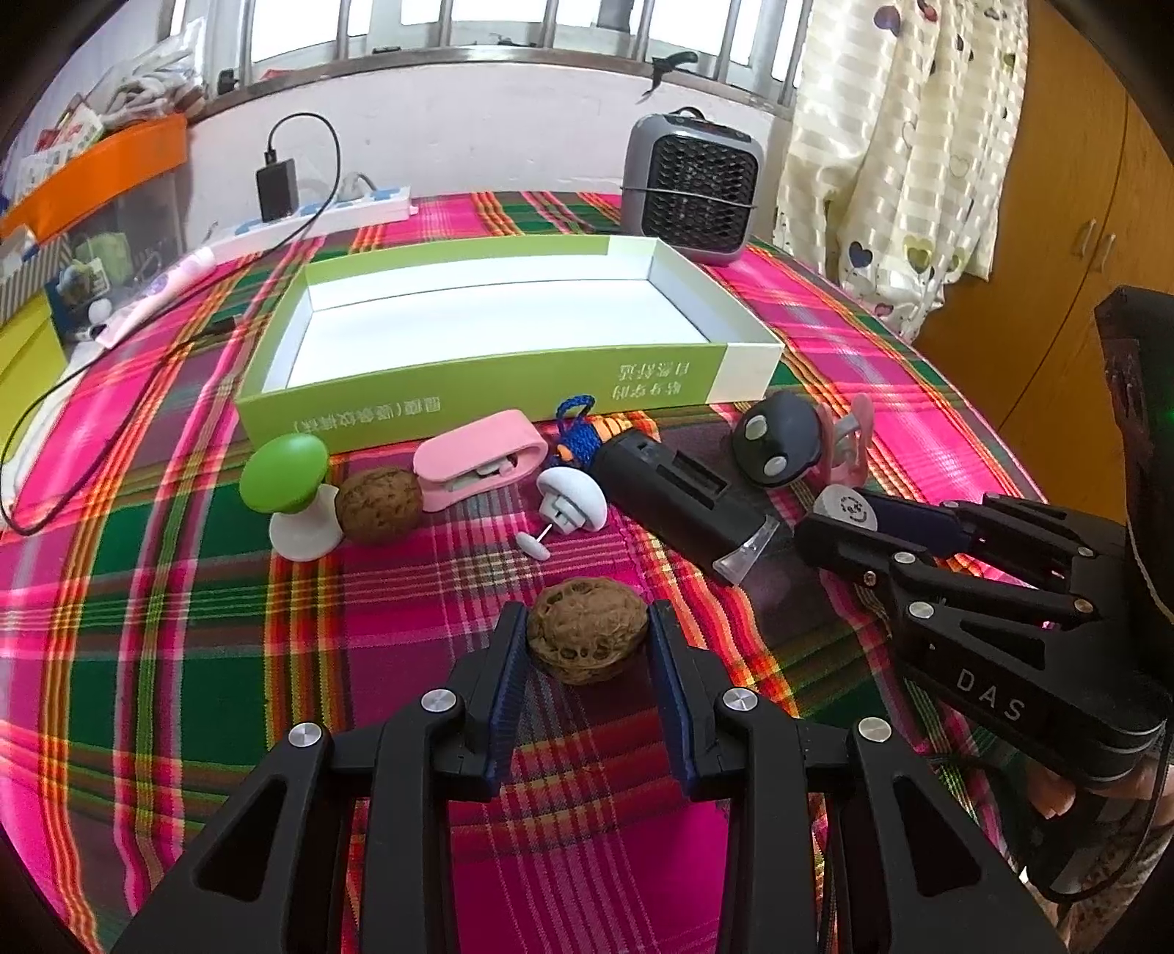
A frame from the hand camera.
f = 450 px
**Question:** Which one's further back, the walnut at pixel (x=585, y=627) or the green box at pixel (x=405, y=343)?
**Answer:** the green box

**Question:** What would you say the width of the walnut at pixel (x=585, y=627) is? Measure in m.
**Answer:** roughly 0.030 meters

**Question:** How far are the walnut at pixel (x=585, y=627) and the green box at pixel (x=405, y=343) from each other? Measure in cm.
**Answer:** roughly 18.6 centimeters

